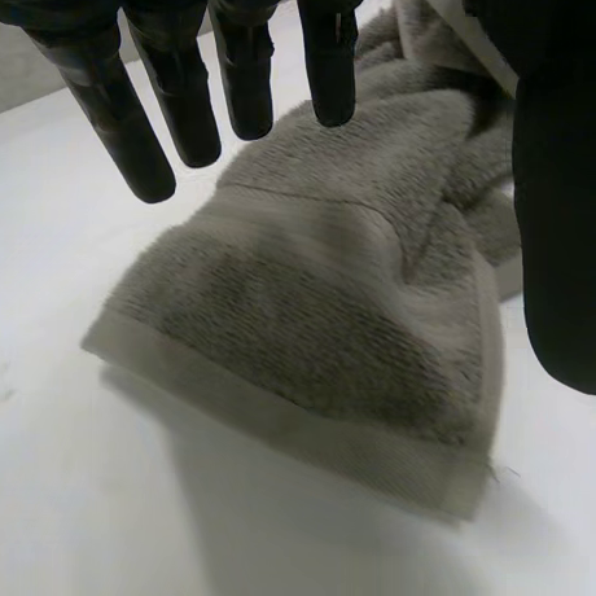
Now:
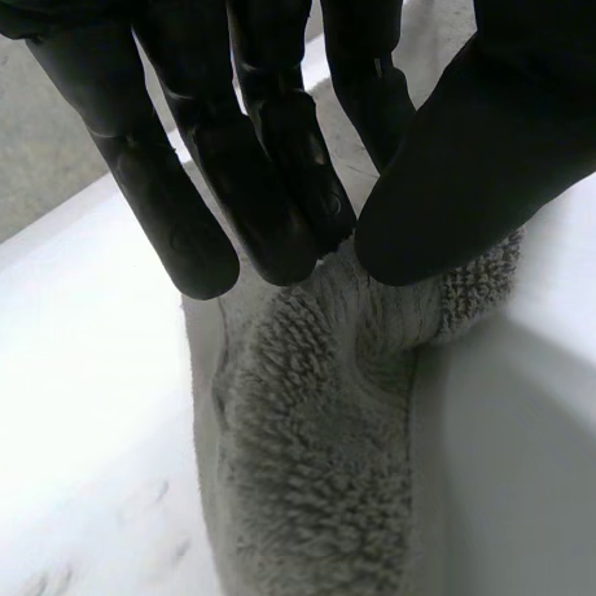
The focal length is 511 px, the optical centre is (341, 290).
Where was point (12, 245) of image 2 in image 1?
out of view
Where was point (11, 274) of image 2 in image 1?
out of view
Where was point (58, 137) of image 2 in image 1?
out of view
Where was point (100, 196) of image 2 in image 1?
[2, 132]
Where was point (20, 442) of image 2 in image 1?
out of view
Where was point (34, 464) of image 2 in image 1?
out of view
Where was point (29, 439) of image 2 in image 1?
out of view
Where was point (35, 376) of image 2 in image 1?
out of view
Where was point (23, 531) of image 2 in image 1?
out of view
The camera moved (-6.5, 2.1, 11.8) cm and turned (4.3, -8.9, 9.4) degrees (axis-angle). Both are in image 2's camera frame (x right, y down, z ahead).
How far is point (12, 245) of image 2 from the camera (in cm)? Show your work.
Same point in image 1: out of view, so can't triangulate
Depth by eye: about 57.1 cm
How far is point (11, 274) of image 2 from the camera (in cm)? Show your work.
Same point in image 1: out of view, so can't triangulate
Depth by eye: about 46.5 cm
